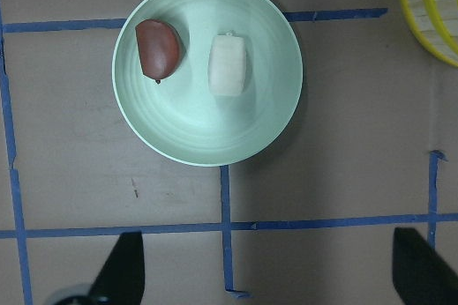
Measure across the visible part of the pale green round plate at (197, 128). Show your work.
True size ≈ 19.9 cm
Edge pixels: (112, 71), (302, 71)
Size in the image = 302 − 112 = 190 px
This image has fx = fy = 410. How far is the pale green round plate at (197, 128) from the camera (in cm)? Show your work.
Distance from the camera = focal length × true size ÷ size in the image = 410 × 19.9 ÷ 190 = 42.9 cm
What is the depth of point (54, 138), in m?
0.467
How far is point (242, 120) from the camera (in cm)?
45.9
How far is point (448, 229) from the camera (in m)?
0.482
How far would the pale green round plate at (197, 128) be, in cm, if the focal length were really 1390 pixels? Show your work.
Distance from the camera = focal length × true size ÷ size in the image = 1390 × 19.9 ÷ 190 = 145.6 cm
